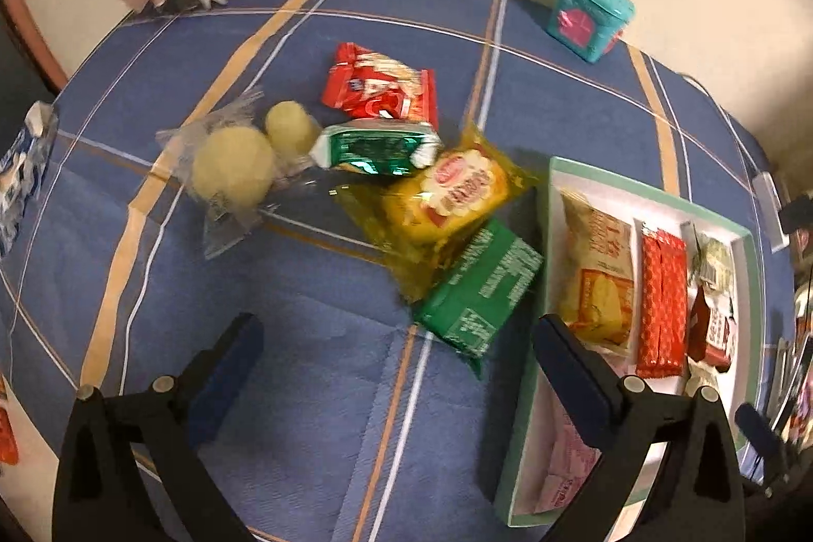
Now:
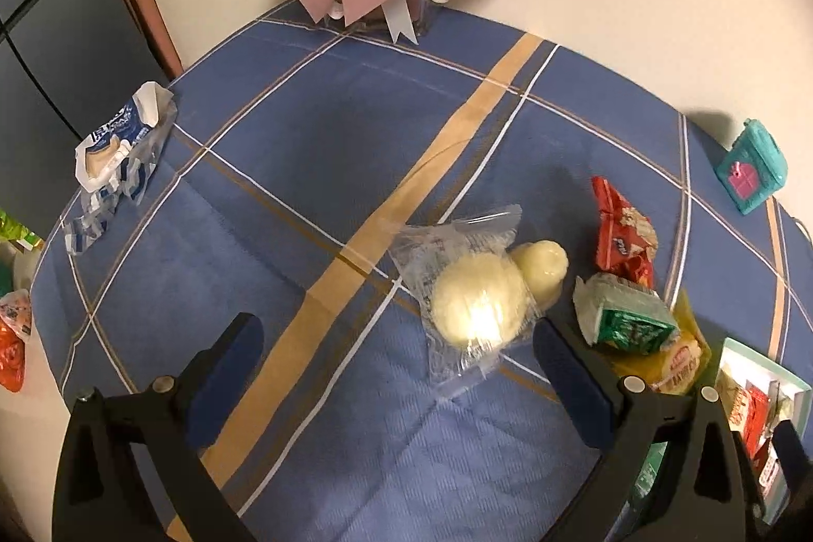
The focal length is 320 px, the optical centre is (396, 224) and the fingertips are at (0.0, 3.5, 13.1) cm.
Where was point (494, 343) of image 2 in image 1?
[229, 189]
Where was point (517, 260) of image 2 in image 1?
[261, 126]
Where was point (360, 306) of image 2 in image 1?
[162, 204]
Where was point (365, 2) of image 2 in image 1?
out of view
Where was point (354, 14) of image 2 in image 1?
out of view
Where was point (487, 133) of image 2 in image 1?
[268, 49]
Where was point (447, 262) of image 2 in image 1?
[196, 143]
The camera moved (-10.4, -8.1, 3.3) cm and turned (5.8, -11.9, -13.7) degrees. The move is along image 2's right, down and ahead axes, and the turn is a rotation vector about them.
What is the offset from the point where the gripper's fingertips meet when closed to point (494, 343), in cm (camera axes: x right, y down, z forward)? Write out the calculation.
In image 1: (229, 189)
Lens distortion: too large to triangulate
Depth by eye ≈ 14.7 cm
Right of the camera ≈ 4.9 cm
Down from the camera ≈ 5.9 cm
Offset = (right, down, depth) − fingertips = (4.9, 5.9, 14.7) − (0.0, 3.5, 13.1) = (4.9, 2.4, 1.6) cm
If I closed now, would that point be between the fingertips? no
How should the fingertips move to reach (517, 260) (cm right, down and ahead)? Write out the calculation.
In image 1: (261, 126)
Lens distortion: too large to triangulate
Depth by eye ≈ 18.1 cm
Right of the camera ≈ 7.3 cm
Down from the camera ≈ 2.2 cm
Offset = (right, down, depth) − fingertips = (7.3, 2.2, 18.1) − (0.0, 3.5, 13.1) = (7.3, -1.3, 5.0) cm
If I closed now, would that point be between the fingertips? no
